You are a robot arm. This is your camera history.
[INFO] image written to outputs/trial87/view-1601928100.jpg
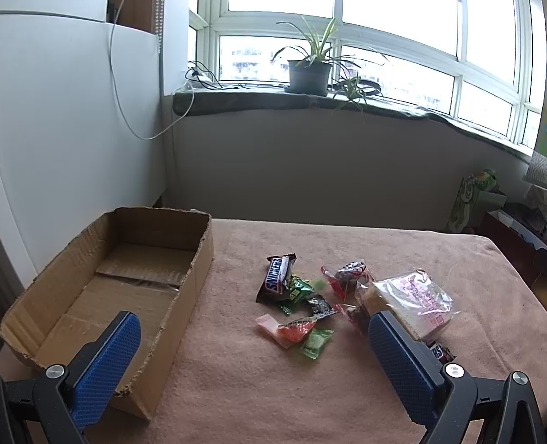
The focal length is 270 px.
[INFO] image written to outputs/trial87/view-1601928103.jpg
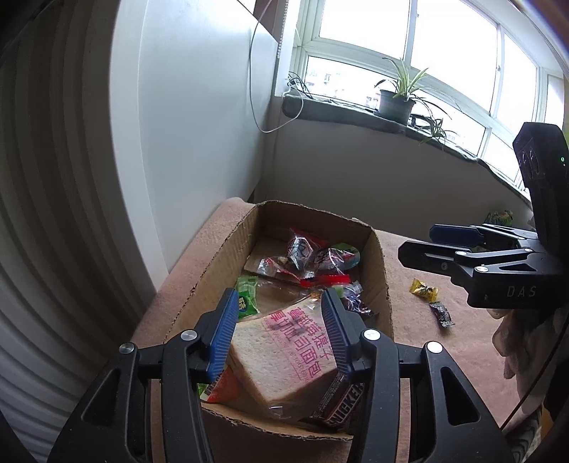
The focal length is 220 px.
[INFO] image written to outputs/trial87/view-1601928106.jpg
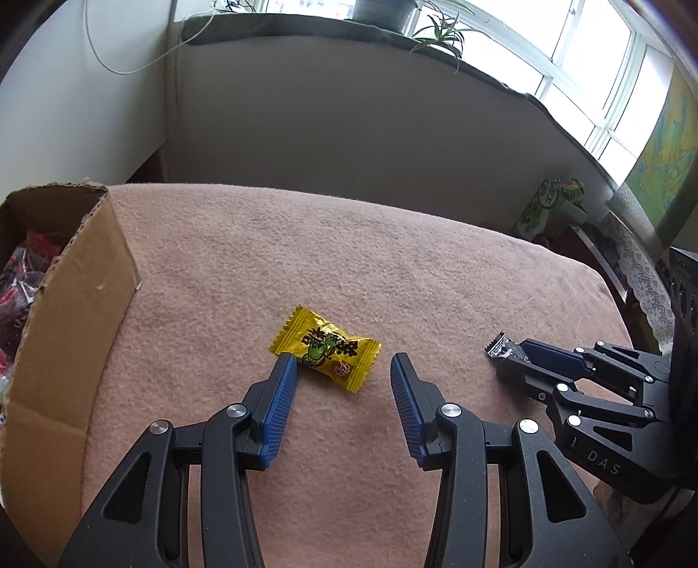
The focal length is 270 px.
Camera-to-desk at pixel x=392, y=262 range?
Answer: About 0.186 m
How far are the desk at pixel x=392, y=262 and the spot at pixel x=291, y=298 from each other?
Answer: About 0.078 m
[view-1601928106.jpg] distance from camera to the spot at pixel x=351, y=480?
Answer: About 0.098 m
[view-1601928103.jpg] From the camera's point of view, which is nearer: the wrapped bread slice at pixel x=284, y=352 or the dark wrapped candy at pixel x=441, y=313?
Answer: The wrapped bread slice
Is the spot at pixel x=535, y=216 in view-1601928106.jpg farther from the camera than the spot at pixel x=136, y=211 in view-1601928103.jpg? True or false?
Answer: True
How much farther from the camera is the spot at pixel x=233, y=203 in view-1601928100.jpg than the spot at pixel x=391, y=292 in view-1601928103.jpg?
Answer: 0.638 m
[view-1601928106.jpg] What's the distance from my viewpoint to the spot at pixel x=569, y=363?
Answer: About 0.127 m
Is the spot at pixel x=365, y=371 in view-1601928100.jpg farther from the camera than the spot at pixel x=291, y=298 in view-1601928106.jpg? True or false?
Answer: True
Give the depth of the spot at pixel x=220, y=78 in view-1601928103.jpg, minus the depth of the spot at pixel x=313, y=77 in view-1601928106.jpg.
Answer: -0.162 m
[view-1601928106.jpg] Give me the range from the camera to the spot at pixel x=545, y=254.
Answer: About 0.268 m
